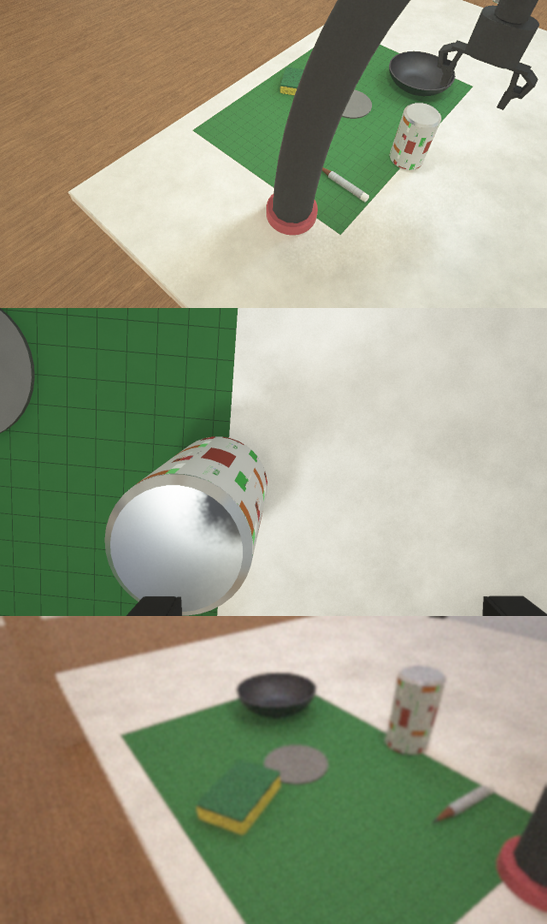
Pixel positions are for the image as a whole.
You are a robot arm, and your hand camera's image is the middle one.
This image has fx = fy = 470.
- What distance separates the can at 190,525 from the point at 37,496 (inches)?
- 7.2 in
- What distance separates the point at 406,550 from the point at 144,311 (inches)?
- 9.4 in
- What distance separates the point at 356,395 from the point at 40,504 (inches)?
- 9.1 in
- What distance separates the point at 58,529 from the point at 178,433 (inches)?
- 4.5 in
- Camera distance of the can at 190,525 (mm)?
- 201 mm
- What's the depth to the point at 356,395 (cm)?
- 30.8 cm
